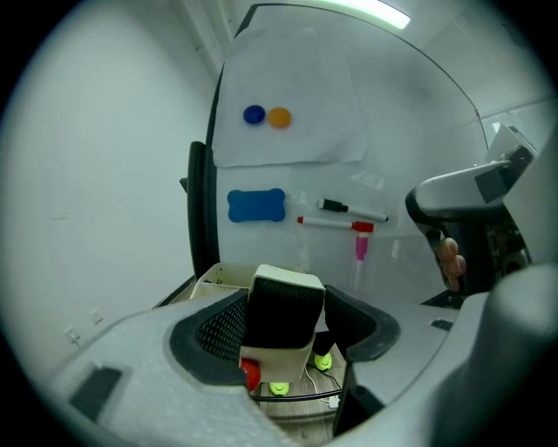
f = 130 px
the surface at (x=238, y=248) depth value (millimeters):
174
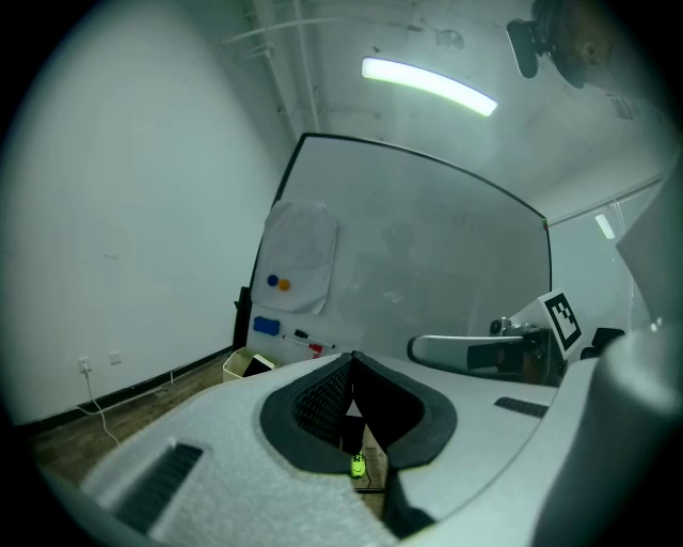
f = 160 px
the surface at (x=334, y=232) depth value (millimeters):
418
